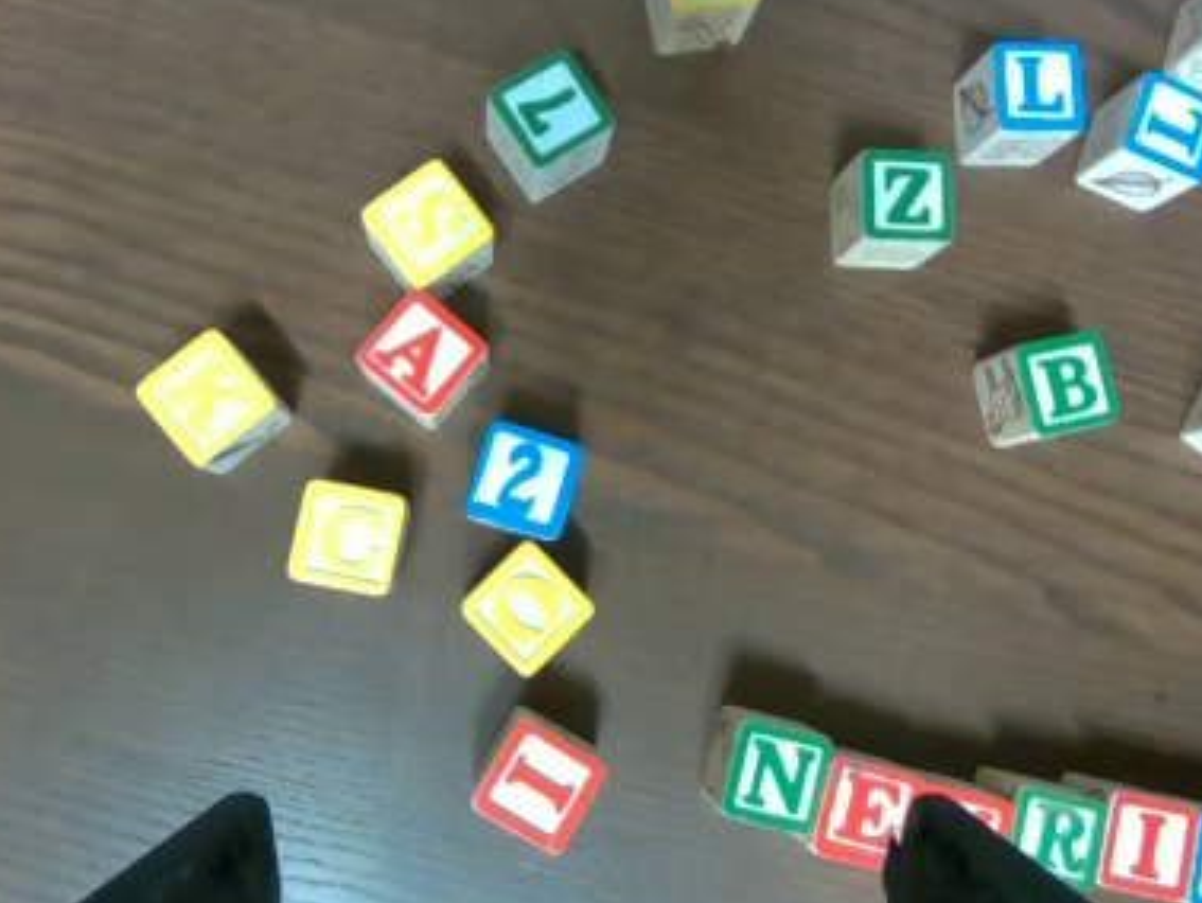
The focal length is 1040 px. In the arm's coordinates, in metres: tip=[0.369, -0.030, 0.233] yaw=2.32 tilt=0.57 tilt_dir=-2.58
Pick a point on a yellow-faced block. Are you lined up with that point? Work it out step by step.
Yellow-faced block: at (529, 612)
Spot straight below the gripper: (485, 671)
Gap right in the picture ~ 0.012 m
Gap up in the picture ~ 0.019 m
Picture right, in the arm's axes = (cos(yaw), sin(yaw)) = (cos(2.32), sin(2.32)) = (-0.681, 0.732)
Picture up, in the arm's axes = (-sin(yaw), cos(yaw)) = (-0.732, -0.681)
Move = gap right * picture right + gap up * picture up = 0.012 * (-0.681, 0.732) + 0.019 * (-0.732, -0.681) = (-0.022, -0.004) m
Goal = tip + move = (0.369, -0.030) + (-0.022, -0.004) = (0.347, -0.034) m
Distance to move = sqrt((-0.022)**2 + (-0.004)**2) = 0.022 m
Lined up (within 0.02 m)? 0.022 >= 0.02, so no
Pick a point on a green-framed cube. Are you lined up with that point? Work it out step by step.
Green-framed cube: at (898, 182)
Spot straight below the gripper: (485, 671)
Gap right in the picture ~ 0.127 m
Gap up in the picture ~ 0.155 m
Picture right, in the arm's axes = (cos(yaw), sin(yaw)) = (cos(2.32), sin(2.32)) = (-0.681, 0.732)
Picture up, in the arm's axes = (-sin(yaw), cos(yaw)) = (-0.732, -0.681)
Move = gap right * picture right + gap up * picture up = 0.127 * (-0.681, 0.732) + 0.155 * (-0.732, -0.681) = (-0.200, -0.013) m
Goal = tip + move = (0.369, -0.030) + (-0.200, -0.013) = (0.169, -0.043) m
Distance to move = sqrt((-0.200)**2 + (-0.013)**2) = 0.200 m
Lined up (within 0.02 m)? 0.200 >= 0.02, so no
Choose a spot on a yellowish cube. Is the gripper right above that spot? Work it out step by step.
Yellowish cube: at (221, 411)
Spot straight below the gripper: (485, 671)
Gap right in the picture ~ -0.079 m
Gap up in the picture ~ 0.076 m
Picture right, in the arm's axes = (cos(yaw), sin(yaw)) = (cos(2.32), sin(2.32)) = (-0.681, 0.732)
Picture up, in the arm's axes = (-sin(yaw), cos(yaw)) = (-0.732, -0.681)
Move = gap right * picture right + gap up * picture up = -0.079 * (-0.681, 0.732) + 0.076 * (-0.732, -0.681) = (-0.002, -0.110) m
Goal = tip + move = (0.369, -0.030) + (-0.002, -0.110) = (0.367, -0.140) m
Distance to move = sqrt((-0.002)**2 + (-0.110)**2) = 0.110 m
Lined up (within 0.02 m)? 0.110 >= 0.02, so no
